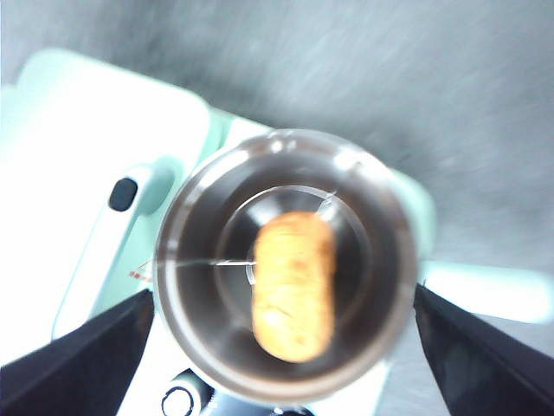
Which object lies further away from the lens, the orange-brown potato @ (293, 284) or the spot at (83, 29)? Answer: In this photo, of the orange-brown potato @ (293, 284) and the spot at (83, 29), the more distant one is the spot at (83, 29).
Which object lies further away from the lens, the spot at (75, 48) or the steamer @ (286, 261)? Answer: In this photo, of the spot at (75, 48) and the steamer @ (286, 261), the more distant one is the spot at (75, 48).
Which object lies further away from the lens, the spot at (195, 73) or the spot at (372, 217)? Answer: In this photo, of the spot at (195, 73) and the spot at (372, 217), the more distant one is the spot at (195, 73).
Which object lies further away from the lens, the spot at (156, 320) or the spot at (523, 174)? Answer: In this photo, of the spot at (156, 320) and the spot at (523, 174), the more distant one is the spot at (523, 174).
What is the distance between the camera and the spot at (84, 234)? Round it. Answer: Looking through the camera, the spot at (84, 234) is about 0.28 metres away.
